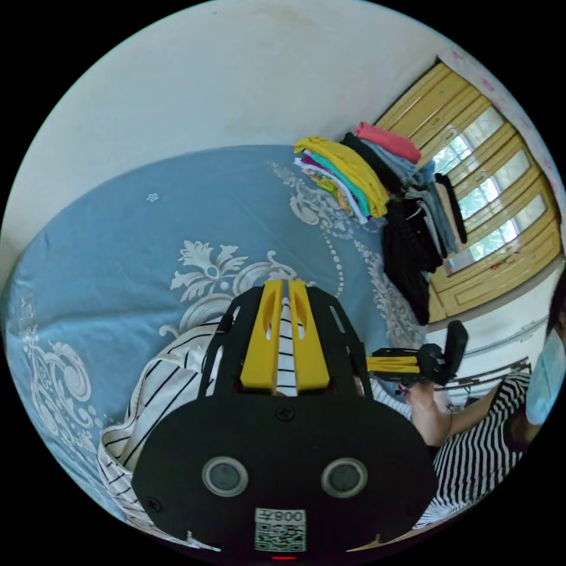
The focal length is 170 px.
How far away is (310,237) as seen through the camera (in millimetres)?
444

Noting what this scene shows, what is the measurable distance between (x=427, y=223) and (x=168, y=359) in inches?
45.31

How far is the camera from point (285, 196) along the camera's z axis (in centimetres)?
46.6

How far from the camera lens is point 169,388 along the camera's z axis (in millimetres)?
181

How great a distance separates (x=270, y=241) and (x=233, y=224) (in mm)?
92

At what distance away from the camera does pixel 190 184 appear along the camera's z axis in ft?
1.041

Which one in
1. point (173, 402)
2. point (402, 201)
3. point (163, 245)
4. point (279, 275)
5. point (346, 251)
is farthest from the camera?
point (402, 201)

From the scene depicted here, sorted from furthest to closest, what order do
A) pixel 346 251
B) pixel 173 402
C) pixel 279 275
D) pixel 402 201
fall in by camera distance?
pixel 402 201 → pixel 346 251 → pixel 279 275 → pixel 173 402

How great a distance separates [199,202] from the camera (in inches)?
12.43

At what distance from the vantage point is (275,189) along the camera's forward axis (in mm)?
456

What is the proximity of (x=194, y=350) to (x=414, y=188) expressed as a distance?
3.825 ft

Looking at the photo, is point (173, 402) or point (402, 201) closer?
point (173, 402)

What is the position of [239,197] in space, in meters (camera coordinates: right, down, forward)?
(-0.120, -0.224, 0.377)

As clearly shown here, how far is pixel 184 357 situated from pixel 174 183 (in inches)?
15.11

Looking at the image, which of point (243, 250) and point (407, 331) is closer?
point (243, 250)

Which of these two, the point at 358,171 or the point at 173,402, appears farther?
the point at 358,171

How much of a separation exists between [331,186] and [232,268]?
52.6cm

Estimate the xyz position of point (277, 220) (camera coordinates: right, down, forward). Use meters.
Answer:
(-0.024, -0.168, 0.408)

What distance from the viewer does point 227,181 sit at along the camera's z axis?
14.90 inches

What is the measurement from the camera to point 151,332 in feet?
0.650

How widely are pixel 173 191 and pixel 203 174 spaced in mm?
105

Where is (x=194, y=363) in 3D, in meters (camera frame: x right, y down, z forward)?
(-0.139, 0.117, 0.210)

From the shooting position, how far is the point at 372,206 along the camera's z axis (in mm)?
524
